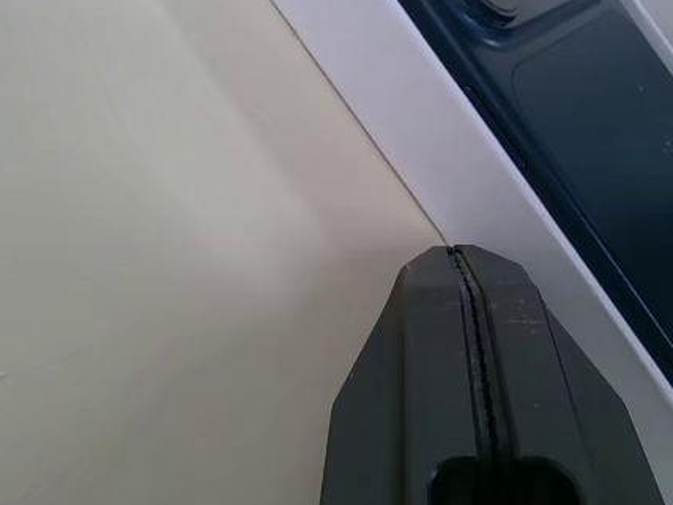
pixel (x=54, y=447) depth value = 74 mm
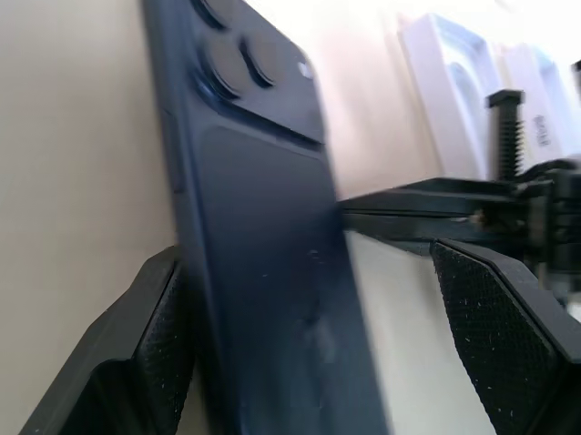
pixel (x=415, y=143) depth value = 206 mm
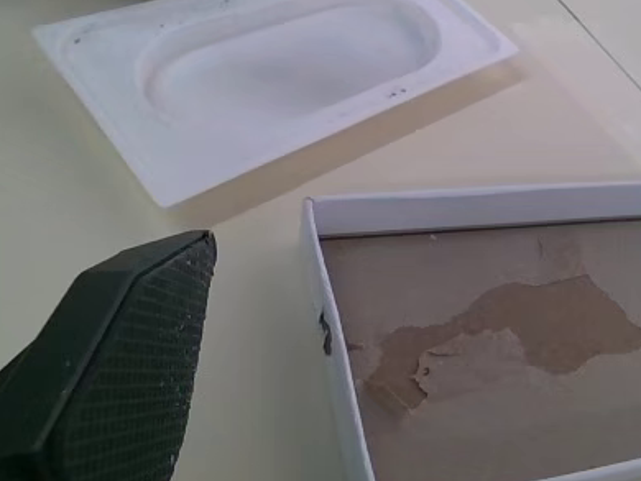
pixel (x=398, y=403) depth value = 181 mm
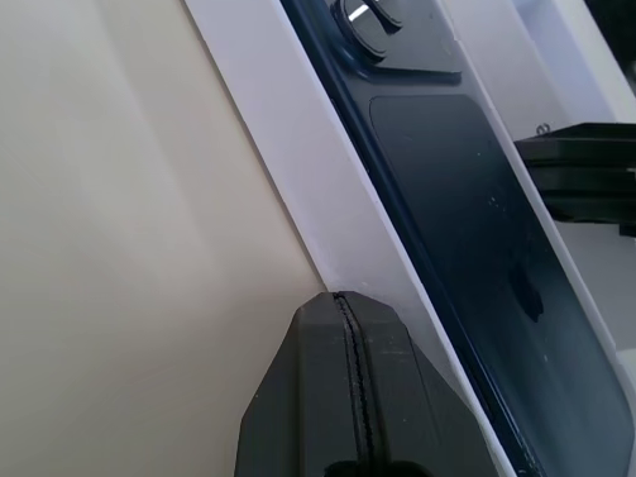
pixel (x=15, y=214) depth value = 75 mm
